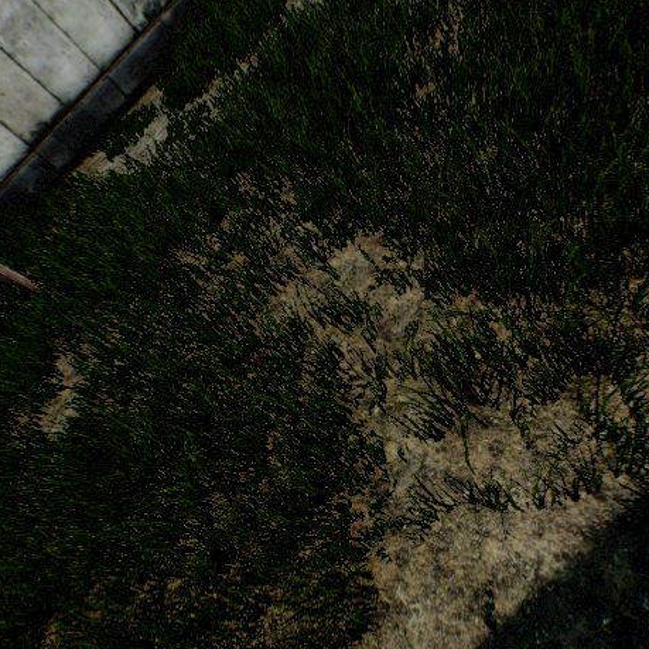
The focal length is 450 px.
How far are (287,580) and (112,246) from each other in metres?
6.16

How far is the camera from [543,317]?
337cm

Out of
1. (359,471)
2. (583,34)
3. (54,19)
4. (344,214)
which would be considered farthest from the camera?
(54,19)

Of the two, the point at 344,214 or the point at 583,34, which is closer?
the point at 583,34

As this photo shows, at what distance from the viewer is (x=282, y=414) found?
396cm

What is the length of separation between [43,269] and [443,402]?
7.94m

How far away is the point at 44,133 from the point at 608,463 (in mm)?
12974

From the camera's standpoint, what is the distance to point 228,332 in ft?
16.6

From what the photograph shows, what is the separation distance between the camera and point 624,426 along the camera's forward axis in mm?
2529

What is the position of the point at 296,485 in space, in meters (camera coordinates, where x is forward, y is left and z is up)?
(3.29, 0.20, -1.19)

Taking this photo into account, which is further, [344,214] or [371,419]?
[344,214]

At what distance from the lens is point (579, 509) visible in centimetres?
262

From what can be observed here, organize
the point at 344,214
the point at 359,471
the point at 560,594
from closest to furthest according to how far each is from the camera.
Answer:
1. the point at 560,594
2. the point at 359,471
3. the point at 344,214

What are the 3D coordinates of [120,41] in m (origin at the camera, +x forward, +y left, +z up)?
(11.18, 4.72, 6.57)

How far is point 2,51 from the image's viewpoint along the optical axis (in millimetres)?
10184

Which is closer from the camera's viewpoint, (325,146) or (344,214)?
(344,214)

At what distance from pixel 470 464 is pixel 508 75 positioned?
3496 mm

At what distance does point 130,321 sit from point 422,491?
4469mm

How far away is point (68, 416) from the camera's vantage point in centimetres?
585

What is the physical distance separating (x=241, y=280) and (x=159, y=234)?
8.17 feet

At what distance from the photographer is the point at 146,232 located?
682cm

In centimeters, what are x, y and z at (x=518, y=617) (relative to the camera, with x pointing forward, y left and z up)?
(252, -114, -172)

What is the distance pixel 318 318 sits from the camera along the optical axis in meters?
4.32
